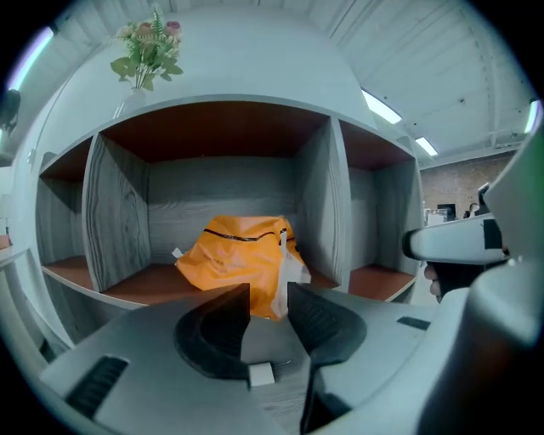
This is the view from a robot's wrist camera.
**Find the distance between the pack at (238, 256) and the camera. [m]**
Relative to the camera, the pack at (238, 256) sits at a depth of 0.133 m.

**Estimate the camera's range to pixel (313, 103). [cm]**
Pixel (313, 103) appears at a camera distance of 27.7 cm.

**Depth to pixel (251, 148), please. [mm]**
Looking through the camera, pixel (251, 148) is about 204 mm away.

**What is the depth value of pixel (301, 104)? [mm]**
Seen from the camera, pixel (301, 104) lies at a depth of 118 mm.

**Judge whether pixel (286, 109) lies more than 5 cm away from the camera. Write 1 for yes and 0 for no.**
1

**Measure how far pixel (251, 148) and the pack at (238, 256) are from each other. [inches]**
The straight-line distance between pixel (251, 148) and the pack at (238, 256) is 7.0 in.

